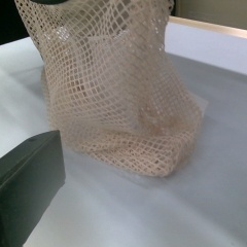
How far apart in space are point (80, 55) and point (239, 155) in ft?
0.554

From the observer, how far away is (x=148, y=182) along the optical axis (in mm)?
198

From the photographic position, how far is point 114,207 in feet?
0.611

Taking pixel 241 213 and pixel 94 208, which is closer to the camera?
pixel 241 213

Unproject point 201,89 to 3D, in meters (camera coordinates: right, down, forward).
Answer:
(0.107, -0.046, 0.296)

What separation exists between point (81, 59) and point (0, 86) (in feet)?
0.873

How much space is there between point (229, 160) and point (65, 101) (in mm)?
161

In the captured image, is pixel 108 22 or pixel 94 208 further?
pixel 94 208

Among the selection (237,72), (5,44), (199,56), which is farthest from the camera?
(5,44)

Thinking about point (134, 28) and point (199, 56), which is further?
point (199, 56)

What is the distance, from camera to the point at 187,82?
0.315 m

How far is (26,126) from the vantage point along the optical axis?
0.295 metres

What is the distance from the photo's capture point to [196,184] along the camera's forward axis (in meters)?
0.187

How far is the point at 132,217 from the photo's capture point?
176mm

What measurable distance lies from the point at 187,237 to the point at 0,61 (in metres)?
0.487

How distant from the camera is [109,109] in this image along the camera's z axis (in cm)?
19.2

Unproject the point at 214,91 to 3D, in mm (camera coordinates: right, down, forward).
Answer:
(124, -44, 290)

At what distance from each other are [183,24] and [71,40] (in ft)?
1.372

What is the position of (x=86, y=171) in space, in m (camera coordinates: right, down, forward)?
(-0.035, 0.046, 0.222)

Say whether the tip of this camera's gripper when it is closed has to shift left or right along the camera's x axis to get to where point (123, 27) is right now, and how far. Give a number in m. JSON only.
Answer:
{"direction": "left", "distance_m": 0.023}

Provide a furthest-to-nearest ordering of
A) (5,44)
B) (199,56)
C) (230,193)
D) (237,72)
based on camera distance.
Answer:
(5,44) → (199,56) → (237,72) → (230,193)

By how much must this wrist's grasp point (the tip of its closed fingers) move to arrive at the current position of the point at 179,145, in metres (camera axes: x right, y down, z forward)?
(0.026, 0.010, 0.078)

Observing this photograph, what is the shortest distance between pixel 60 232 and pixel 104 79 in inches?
4.88

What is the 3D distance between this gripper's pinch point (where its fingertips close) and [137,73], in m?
0.076

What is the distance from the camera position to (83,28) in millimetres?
175

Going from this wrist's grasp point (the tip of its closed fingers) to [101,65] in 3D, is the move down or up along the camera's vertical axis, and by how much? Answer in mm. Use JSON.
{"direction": "up", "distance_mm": 54}

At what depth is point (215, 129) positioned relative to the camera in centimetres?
23.4
